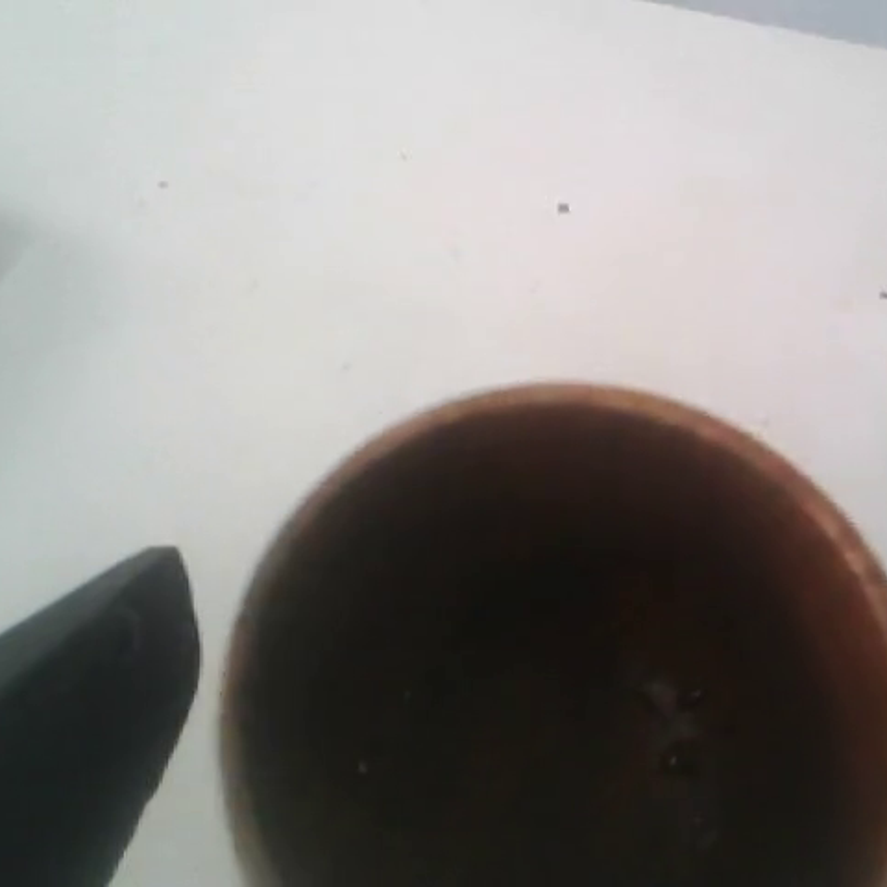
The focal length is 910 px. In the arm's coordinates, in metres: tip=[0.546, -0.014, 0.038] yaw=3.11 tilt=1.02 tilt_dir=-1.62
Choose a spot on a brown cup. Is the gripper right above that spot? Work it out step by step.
Brown cup: pixel (566, 642)
Going straight down, the gripper lands at: (556, 746)
Offset right in the image ~ 0.001 m
Offset up in the image ~ 0.017 m
Image right, in the arm's axes = (cos(yaw), sin(yaw)) = (cos(3.11), sin(3.11)) = (-1.000, 0.032)
Image up, in the arm's axes = (-sin(yaw), cos(yaw)) = (-0.032, -1.000)
Move = offset right * image right + offset up * image up = 0.001 * (-1.000, 0.032) + 0.017 * (-0.032, -1.000) = (-0.002, -0.017) m
Target = tip + move = (0.546, -0.014) + (-0.002, -0.017) = (0.544, -0.031) m
Distance to move = sqrt((-0.002)**2 + (-0.017)**2) = 0.017 m
Lined up (within 0.02 m)? 0.017 < 0.02, so yes
